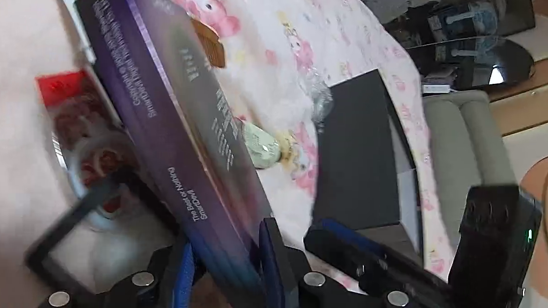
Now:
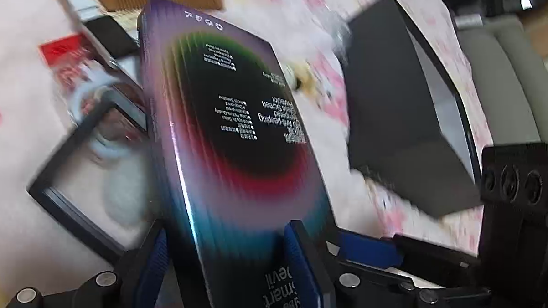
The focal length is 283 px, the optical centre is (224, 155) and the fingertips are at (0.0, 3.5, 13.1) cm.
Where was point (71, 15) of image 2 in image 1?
[75, 45]
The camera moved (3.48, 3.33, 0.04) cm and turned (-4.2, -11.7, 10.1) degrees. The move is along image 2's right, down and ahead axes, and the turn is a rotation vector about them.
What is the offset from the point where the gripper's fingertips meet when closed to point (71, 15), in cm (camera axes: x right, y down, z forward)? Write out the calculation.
Match in image 1: (75, 45)
Lens distortion: too large to triangulate
Estimated depth ≈ 15.7 cm
Right of the camera ≈ -10.6 cm
Down from the camera ≈ -9.7 cm
From the fingertips = (right, down, depth) - fingertips = (-10.6, -9.7, 15.7) - (0.0, 3.5, 13.1) = (-10.6, -13.2, 2.6) cm
Between the fingers? no
